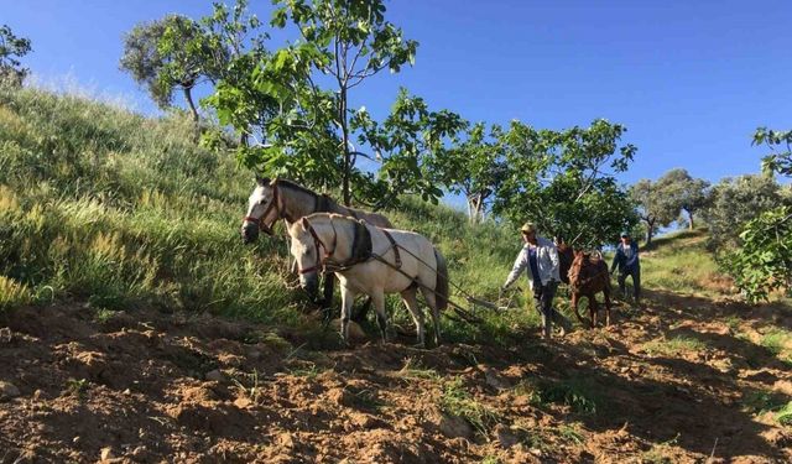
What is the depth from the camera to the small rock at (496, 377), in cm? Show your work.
Edge pixels: (483, 368), (510, 387)
Real span parallel to the image plane ≈ 32.9 cm
Apparent span = √((510 − 483)² + (387 − 368)²) = 33 px
Focal length ≈ 620 px
Distance from the camera = focal length × real span / apparent span = 620 × 32.9 / 33 = 618.1 cm
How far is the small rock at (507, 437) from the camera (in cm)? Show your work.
Edge pixels: (496, 425), (513, 445)
Real span parallel to the image plane ≈ 20.6 cm
Apparent span = √((513 − 496)² + (445 − 425)²) = 26 px
Distance from the camera = focal length × real span / apparent span = 620 × 20.6 / 26 = 491.2 cm
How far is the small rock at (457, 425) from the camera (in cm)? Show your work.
Edge pixels: (439, 426), (472, 430)
Real span parallel to the image plane ≈ 25.3 cm
Apparent span = √((472 − 439)² + (430 − 426)²) = 33 px
Distance from the camera = focal length × real span / apparent span = 620 × 25.3 / 33 = 475.3 cm
